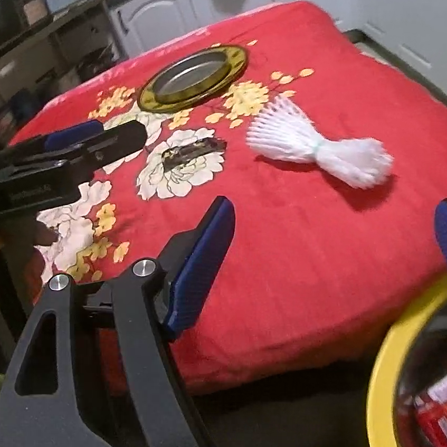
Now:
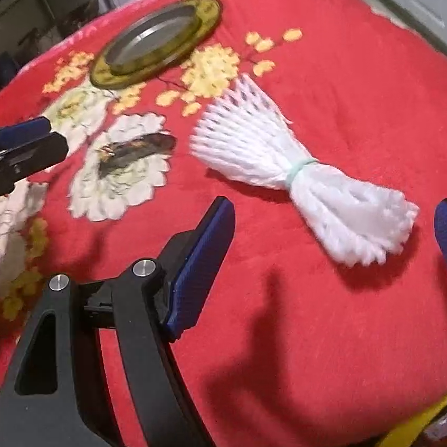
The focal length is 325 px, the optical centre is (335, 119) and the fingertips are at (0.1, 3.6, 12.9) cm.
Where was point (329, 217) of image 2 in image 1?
[340, 161]
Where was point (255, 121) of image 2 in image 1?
[290, 121]
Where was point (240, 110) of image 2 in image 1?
[279, 114]
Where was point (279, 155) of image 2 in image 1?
[308, 139]
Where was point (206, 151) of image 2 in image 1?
[257, 141]
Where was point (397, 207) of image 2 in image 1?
[377, 149]
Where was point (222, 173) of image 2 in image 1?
[267, 156]
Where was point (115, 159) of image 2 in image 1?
[180, 156]
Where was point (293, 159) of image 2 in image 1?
[317, 140]
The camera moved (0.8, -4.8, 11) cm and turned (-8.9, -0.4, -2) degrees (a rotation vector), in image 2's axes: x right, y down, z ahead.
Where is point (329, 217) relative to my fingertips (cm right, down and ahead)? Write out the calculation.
Same point in image 1: (340, 161)
Lens distortion: small
Corrected for the turn = (340, 161) rotated by (8.9, 0.4, 2) degrees = (342, 110)
Parallax in y = 110 - 217 = -107 px
Pixels from centre = 110 - 119 = -9 px
Depth = (focal length * move down - pixels from centre * move ahead) / parallax = (325 * (-4.8) - (-9) * 11) / (-107) = (-1560 - (-99)) / (-107) = -1461 / (-107) = 13.7 cm
Right of the camera = (x - centre x) * depth / focal length = (329 - 335) * 13.7 / 325 = -0.3 cm
Down from the camera = (y - centre y) * depth / focal length = (217 - 119) * 13.7 / 325 = 4.1 cm
From the fingertips = (right, down, depth) - fingertips = (-0.3, 4.1, 13.7) - (0.1, 3.6, 12.9) = (-0.4, 0.5, 0.8) cm
Between the fingers? maybe
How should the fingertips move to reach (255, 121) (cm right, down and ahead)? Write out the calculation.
Same point in image 1: (290, 121)
Lens distortion: small
Corrected for the turn = (290, 121) rotated by (8.9, 0.4, 2) degrees = (293, 69)
Parallax in y = 69 - 121 = -52 px
Pixels from centre = 69 - 119 = -50 px
Depth = (focal length * move down - pixels from centre * move ahead) / parallax = (325 * (-4.8) - (-50) * 11) / (-52) = (-1560 - (-550)) / (-52) = -1010 / (-52) = 19.4 cm
Right of the camera = (x - centre x) * depth / focal length = (255 - 335) * 19.4 / 325 = -4.8 cm
Down from the camera = (y - centre y) * depth / focal length = (121 - 119) * 19.4 / 325 = 0.1 cm
From the fingertips = (right, down, depth) - fingertips = (-4.8, 0.1, 19.4) - (0.1, 3.6, 12.9) = (-4.9, -3.5, 6.5) cm
Between the fingers? no
